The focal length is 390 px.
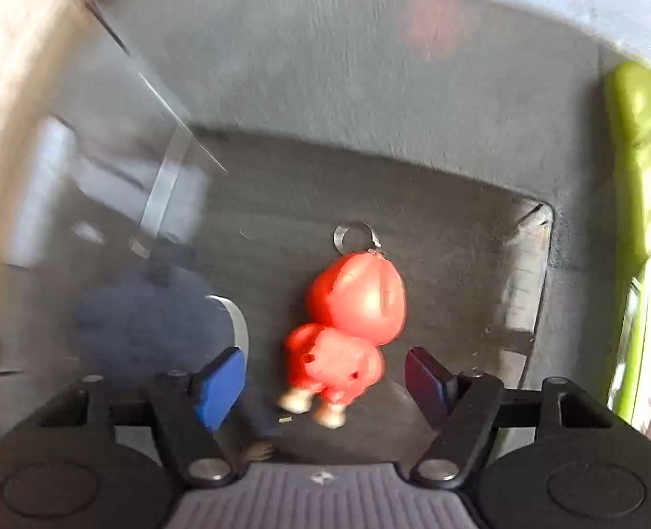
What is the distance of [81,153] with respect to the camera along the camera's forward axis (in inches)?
7.52

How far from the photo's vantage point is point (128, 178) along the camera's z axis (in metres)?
0.243

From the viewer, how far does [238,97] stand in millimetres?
263

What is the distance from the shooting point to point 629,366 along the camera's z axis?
0.571 ft

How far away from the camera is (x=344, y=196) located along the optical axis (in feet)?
0.821

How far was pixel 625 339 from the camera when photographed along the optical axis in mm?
181

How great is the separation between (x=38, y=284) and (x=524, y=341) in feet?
0.973

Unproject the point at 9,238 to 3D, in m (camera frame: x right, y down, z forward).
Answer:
(-0.162, -0.014, 0.152)

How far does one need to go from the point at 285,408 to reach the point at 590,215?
0.241m

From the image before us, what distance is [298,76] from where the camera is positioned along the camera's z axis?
260 millimetres

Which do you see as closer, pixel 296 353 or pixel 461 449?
pixel 461 449

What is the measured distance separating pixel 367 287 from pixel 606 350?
17.0cm

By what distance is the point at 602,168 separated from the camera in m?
0.224

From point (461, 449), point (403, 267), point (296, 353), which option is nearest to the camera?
point (461, 449)

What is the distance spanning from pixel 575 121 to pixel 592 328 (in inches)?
5.88

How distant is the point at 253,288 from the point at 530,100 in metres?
0.238

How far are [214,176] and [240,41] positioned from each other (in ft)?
0.383

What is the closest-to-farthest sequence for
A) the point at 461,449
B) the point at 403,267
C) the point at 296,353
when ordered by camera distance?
1. the point at 461,449
2. the point at 296,353
3. the point at 403,267

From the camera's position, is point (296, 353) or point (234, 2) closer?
point (296, 353)

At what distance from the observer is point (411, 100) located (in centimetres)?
24.9

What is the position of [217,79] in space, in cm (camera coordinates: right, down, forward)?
(-8.2, -14.1, 26.6)

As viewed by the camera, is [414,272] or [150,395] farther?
[414,272]

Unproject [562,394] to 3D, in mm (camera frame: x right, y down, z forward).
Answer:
(55, 30, 75)
